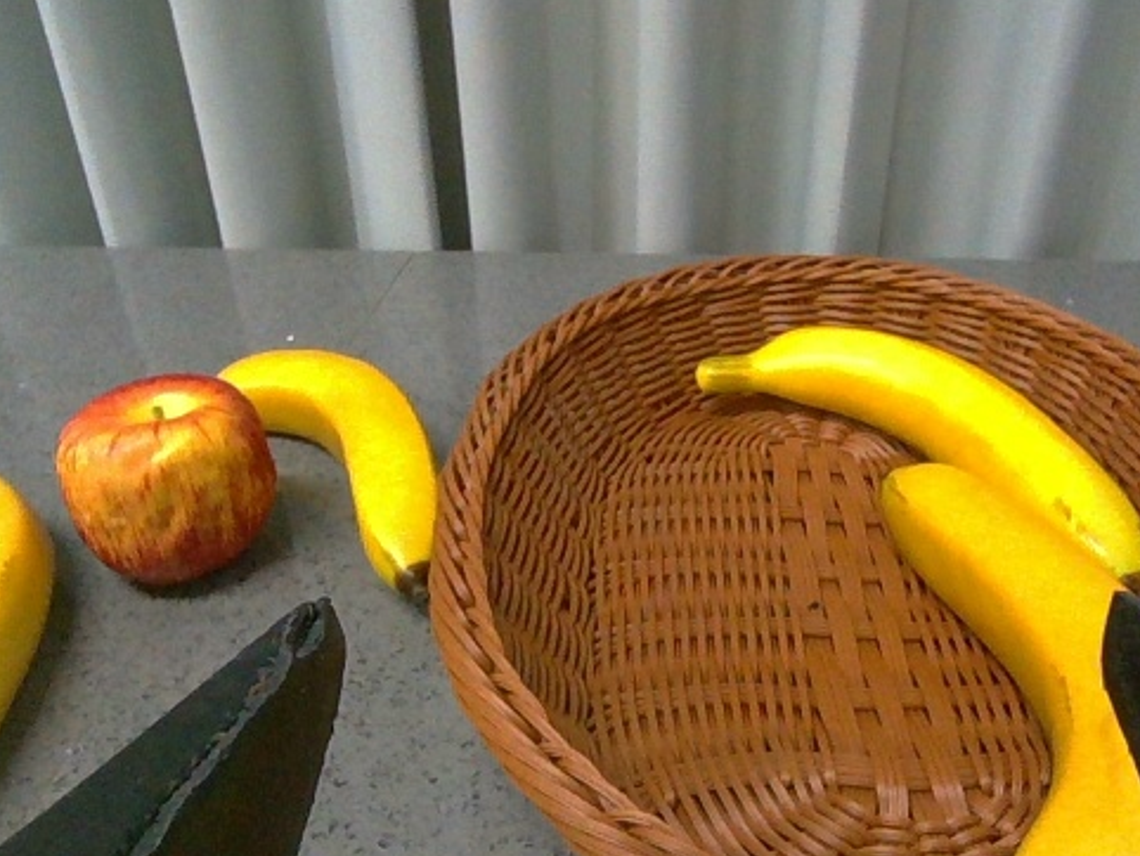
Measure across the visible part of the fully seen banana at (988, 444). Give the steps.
Real size ≈ 16.2 cm
Edge pixels: (765, 344), (1136, 511)
Apparent size = √((1136 − 765)² + (511 − 344)²) = 407 px
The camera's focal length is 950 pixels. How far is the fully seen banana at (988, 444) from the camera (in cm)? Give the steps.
Depth = focal length × real size ÷ apparent size = 950 × 16.2 ÷ 407 = 37.8 cm
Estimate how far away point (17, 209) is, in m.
0.66
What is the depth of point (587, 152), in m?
0.65
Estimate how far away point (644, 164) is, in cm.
62.8
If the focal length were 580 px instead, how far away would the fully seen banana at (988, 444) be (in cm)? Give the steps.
Depth = focal length × real size ÷ apparent size = 580 × 16.2 ÷ 407 = 23.1 cm
